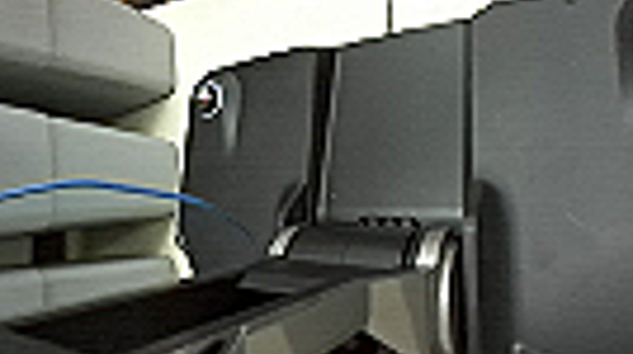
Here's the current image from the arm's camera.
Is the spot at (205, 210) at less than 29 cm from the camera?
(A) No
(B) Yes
(A) No
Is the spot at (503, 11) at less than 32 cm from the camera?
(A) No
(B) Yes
(A) No
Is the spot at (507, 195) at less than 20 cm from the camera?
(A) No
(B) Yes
(A) No
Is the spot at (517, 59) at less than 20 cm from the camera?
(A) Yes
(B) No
(B) No
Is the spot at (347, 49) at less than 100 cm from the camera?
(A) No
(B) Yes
(B) Yes
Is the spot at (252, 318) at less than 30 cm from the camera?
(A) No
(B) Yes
(B) Yes
